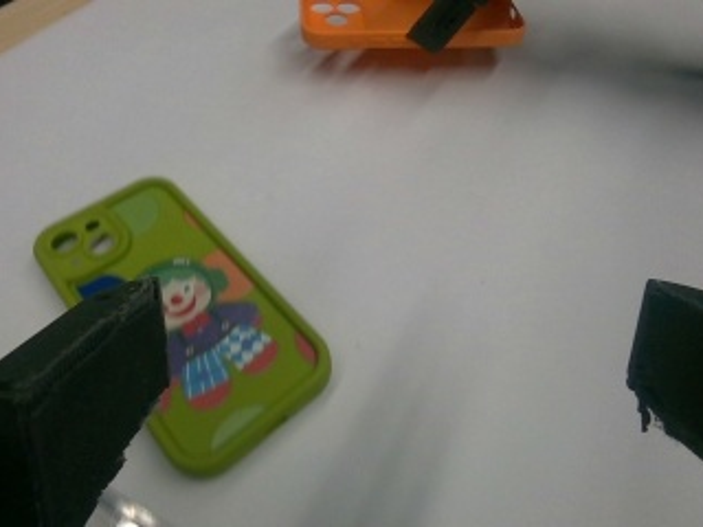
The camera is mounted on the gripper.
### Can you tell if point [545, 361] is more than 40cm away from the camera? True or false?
False.

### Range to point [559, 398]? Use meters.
0.210m.

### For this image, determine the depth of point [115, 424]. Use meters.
0.070m.

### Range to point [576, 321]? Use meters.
0.233m.

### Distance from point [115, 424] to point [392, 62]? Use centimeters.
34.0cm.

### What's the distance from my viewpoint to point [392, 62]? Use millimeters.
355mm.

